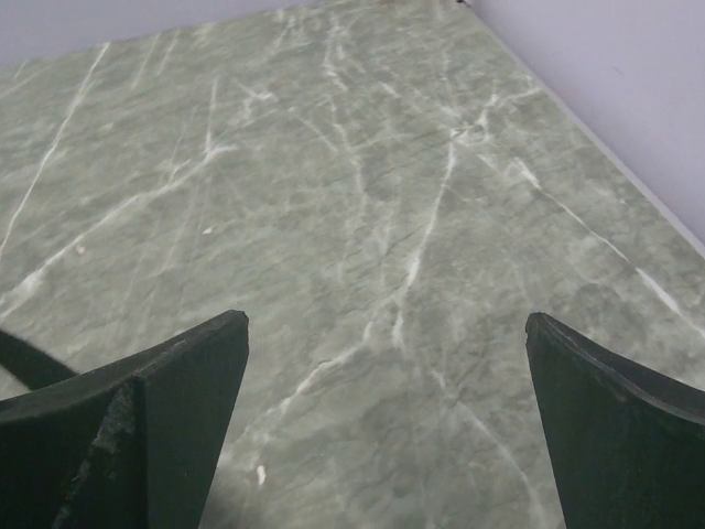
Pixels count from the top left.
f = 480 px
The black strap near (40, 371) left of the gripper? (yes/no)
Yes.
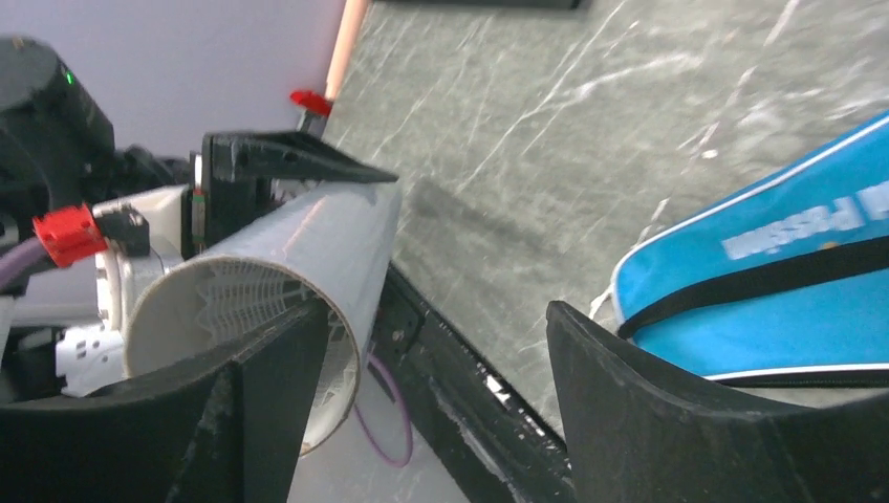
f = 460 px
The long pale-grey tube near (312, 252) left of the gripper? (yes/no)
Yes.
